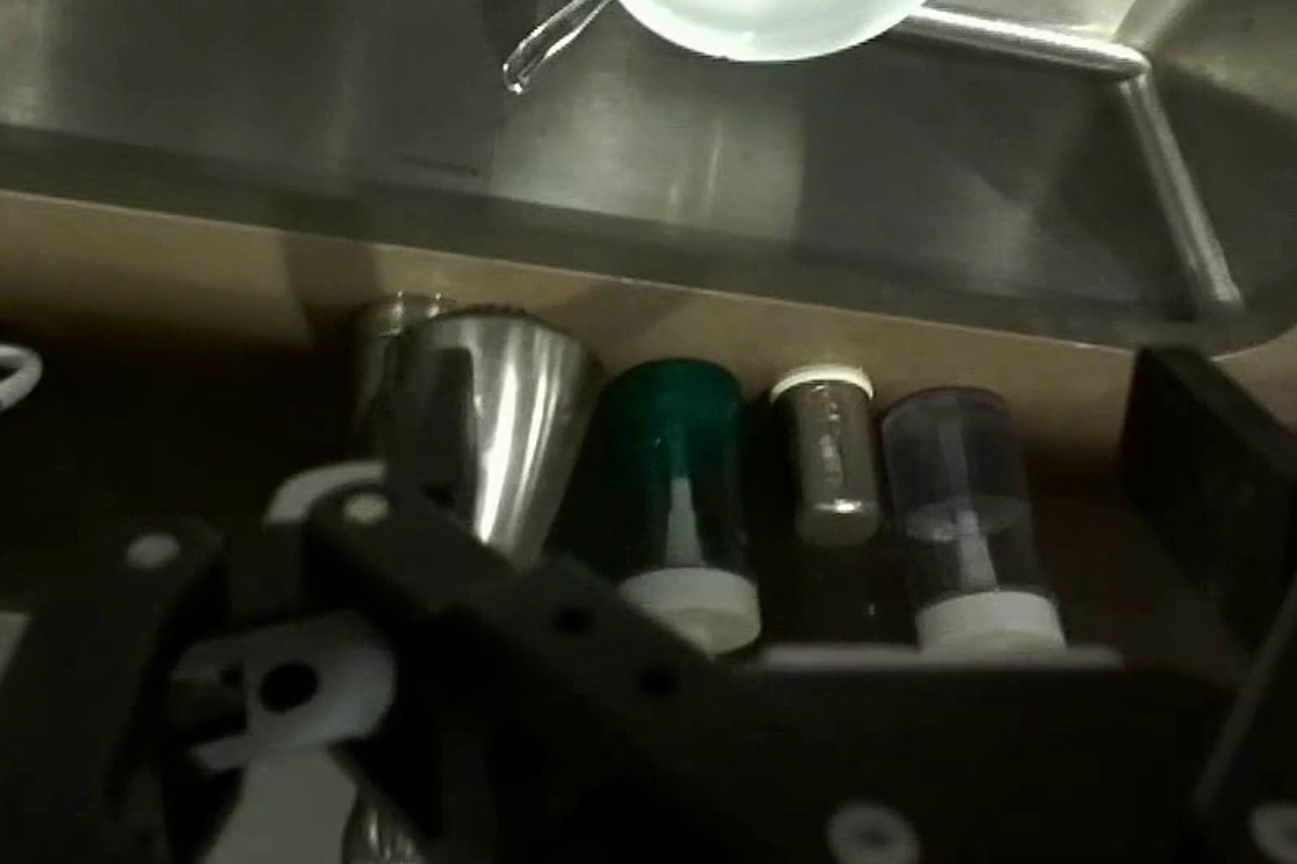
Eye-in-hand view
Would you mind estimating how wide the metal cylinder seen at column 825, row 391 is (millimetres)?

About 38 millimetres.

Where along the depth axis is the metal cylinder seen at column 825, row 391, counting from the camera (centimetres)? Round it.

Roughly 54 centimetres from the viewpoint.

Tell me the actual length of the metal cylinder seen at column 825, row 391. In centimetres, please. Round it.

Roughly 8 centimetres at its longest.

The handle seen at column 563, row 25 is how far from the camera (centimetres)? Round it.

Somewhere near 52 centimetres.

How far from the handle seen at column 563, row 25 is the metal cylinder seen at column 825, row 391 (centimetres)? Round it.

Close to 20 centimetres.

